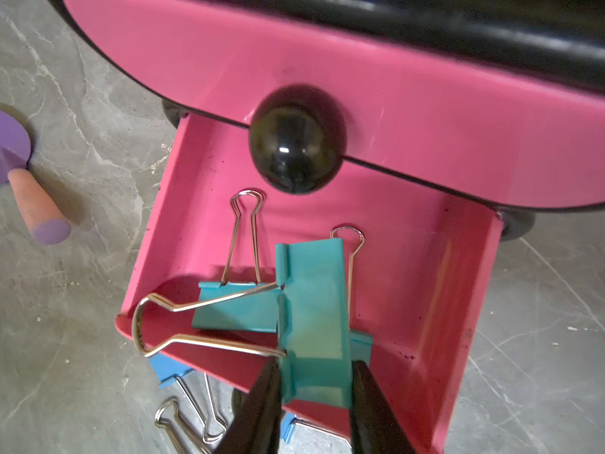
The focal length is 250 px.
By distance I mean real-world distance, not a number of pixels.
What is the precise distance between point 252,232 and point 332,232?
5.0 cm

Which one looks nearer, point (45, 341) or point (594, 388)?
point (594, 388)

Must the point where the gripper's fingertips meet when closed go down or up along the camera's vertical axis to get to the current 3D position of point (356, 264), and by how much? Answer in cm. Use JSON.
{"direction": "up", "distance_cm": 3.0}

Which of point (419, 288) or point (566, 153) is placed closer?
point (566, 153)

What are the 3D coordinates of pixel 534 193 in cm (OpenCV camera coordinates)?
(7.7, -1.0, 8.2)

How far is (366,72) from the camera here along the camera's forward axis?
61 mm

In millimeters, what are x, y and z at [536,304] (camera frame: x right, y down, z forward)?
(187, 58, 197)

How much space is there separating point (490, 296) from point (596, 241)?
3.82 inches

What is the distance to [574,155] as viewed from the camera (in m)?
0.062

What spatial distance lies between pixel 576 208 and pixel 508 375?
171mm

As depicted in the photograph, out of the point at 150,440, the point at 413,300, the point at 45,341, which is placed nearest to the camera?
the point at 413,300

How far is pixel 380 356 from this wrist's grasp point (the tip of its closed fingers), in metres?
0.067

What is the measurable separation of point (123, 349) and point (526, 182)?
0.302 meters

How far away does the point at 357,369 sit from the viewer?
0.282 ft

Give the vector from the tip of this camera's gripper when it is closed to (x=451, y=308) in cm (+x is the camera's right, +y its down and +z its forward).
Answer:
(7.0, -1.3, 2.9)

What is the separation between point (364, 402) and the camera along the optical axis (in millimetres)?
73

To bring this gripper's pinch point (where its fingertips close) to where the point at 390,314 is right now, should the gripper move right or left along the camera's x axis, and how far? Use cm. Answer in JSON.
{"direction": "right", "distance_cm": 4.8}

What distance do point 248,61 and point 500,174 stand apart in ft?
0.277

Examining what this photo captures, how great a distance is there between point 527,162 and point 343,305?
0.221 ft

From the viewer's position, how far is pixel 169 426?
0.709ft

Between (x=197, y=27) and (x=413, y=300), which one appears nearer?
(x=197, y=27)

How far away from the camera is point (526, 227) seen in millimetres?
115

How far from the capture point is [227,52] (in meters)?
0.075

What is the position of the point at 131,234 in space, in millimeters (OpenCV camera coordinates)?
(-168, 7, 255)

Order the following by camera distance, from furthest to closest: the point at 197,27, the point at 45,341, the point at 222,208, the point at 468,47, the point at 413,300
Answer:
the point at 45,341 → the point at 222,208 → the point at 413,300 → the point at 197,27 → the point at 468,47

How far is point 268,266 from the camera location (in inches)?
6.33

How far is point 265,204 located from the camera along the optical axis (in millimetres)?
164
